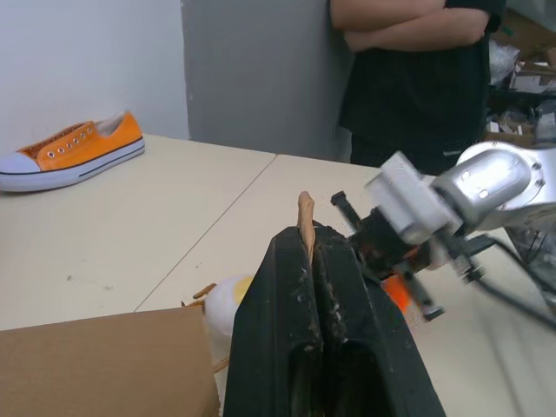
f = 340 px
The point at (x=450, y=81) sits 847 millimeters from the camera.
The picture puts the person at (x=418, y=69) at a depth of 852 millimeters.
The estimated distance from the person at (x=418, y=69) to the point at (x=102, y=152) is 750 millimeters.
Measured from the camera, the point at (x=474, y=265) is 216 millimeters away.
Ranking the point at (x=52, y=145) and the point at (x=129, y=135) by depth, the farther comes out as the point at (x=129, y=135).
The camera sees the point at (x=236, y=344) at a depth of 60 millimeters.
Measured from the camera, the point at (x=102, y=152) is 573 millimeters away.
